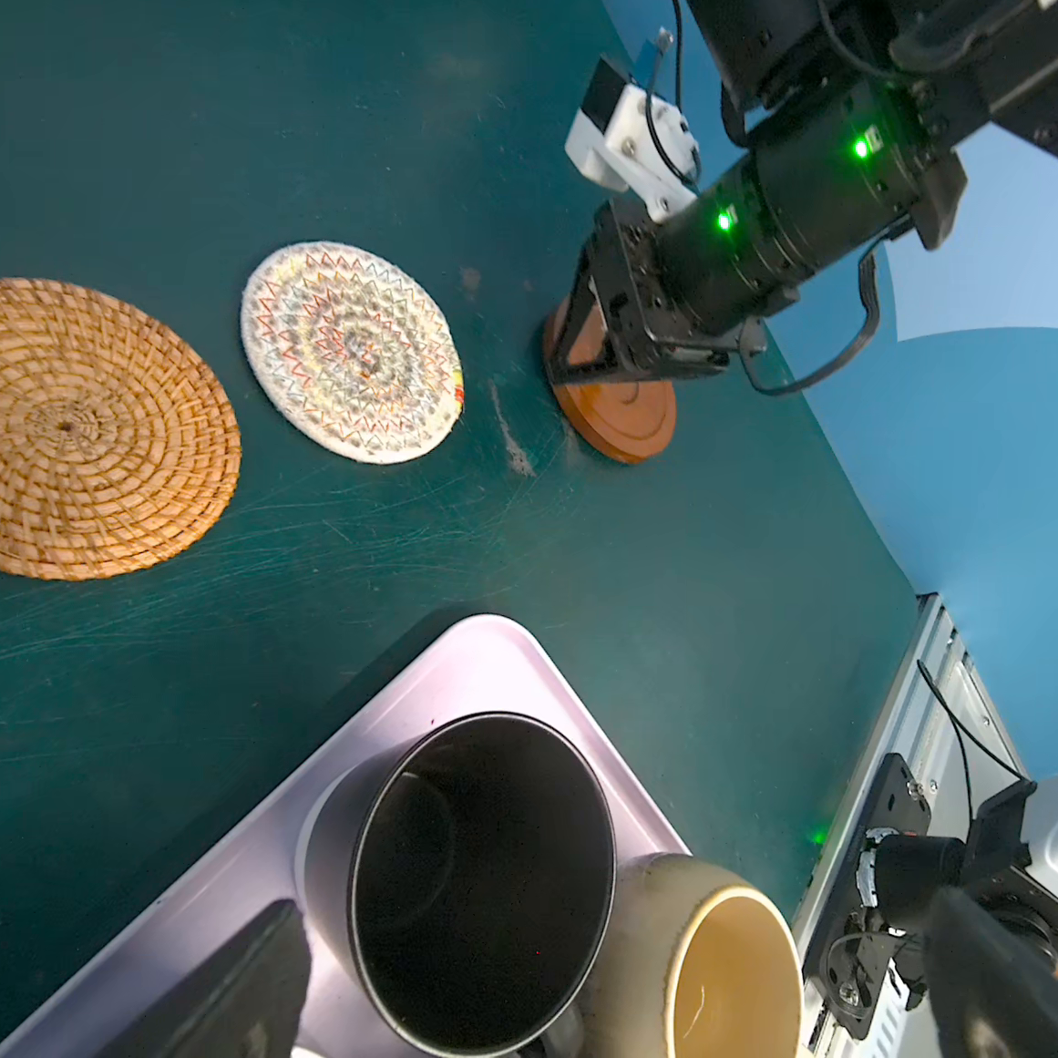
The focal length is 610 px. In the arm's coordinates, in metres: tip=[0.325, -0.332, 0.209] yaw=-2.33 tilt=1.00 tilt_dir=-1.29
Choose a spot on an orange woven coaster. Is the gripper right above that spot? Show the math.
Orange woven coaster: pixel (36, 427)
Where the gripper would land: (301, 857)
Offset right in the picture ≈ -0.108 m
Offset up in the picture ≈ 0.134 m
Picture right, in the arm's axes = (cos(yaw), sin(yaw)) = (cos(-2.33), sin(-2.33)) = (-0.688, -0.725)
Picture up, in the arm's axes = (-sin(yaw), cos(yaw)) = (0.725, -0.688)
Move = offset right × picture right + offset up × picture up = -0.108 × (-0.688, -0.725) + 0.134 × (0.725, -0.688) = (0.171, -0.014) m
New position = tip + move = (0.325, -0.332) + (0.171, -0.014) = (0.496, -0.346) m
Distance to move = √(0.171² + (-0.014)²) = 0.172 m
Lined up (within 0.02 m)? 0.172 ≥ 0.02, so no
